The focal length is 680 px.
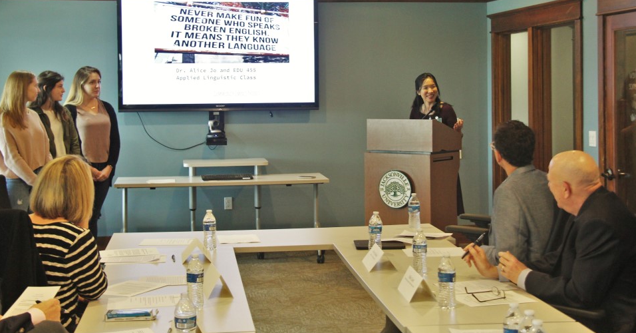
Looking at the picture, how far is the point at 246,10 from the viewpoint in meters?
6.41

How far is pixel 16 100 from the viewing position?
4.57 meters

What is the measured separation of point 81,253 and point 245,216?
4.22 metres

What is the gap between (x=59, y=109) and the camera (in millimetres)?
5144

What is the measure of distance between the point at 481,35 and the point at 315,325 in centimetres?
382

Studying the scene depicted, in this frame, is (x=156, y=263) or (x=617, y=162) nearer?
(x=156, y=263)

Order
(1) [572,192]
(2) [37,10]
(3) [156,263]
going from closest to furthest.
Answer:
(1) [572,192] < (3) [156,263] < (2) [37,10]

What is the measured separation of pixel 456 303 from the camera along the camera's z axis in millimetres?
2352

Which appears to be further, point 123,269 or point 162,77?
point 162,77

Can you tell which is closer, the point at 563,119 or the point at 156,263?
the point at 156,263

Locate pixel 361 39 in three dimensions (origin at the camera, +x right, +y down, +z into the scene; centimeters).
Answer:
(43, -124, 667)

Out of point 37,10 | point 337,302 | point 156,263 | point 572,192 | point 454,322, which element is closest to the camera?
point 454,322

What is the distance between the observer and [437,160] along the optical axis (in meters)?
4.35

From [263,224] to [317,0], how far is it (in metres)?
2.20

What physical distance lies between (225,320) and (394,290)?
0.67 metres

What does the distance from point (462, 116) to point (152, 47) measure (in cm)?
308

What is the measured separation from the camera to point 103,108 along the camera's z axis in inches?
220

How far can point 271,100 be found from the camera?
21.1ft

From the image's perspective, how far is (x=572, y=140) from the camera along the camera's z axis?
20.5ft

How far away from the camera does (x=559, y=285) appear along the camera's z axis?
2.46 m

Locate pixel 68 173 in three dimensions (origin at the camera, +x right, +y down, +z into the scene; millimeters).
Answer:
(-929, 26, 2544)

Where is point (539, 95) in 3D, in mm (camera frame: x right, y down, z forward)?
(2007, -641, 6181)

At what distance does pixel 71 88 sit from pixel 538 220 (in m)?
4.01
